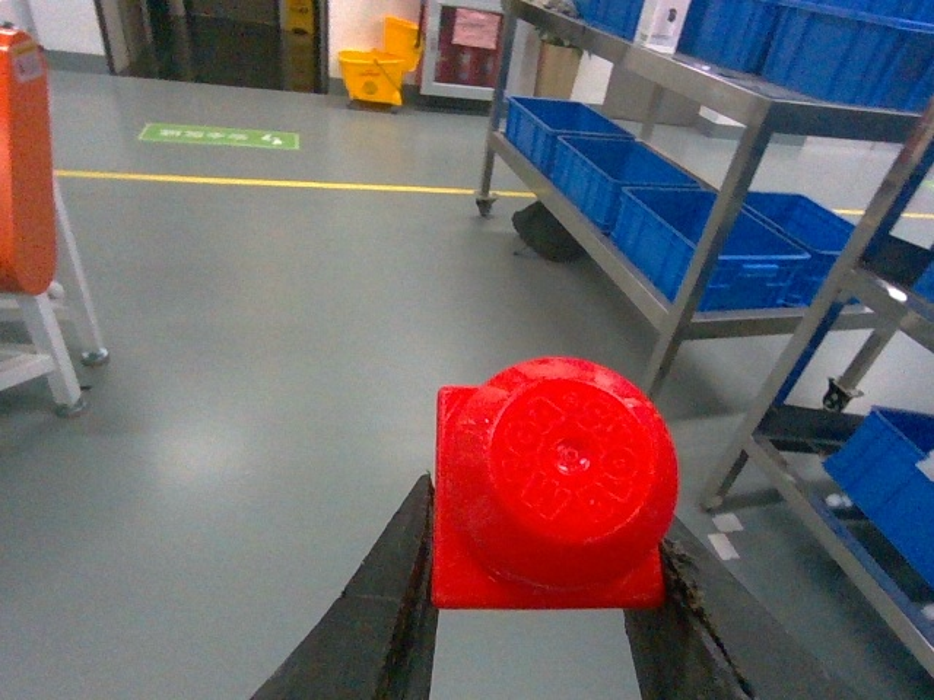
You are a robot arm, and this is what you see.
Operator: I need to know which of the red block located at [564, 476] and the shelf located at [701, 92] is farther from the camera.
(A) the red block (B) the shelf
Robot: B
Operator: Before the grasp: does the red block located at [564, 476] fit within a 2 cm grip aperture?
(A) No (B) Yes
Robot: A
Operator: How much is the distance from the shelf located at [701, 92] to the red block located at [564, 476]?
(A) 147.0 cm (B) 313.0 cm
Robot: A
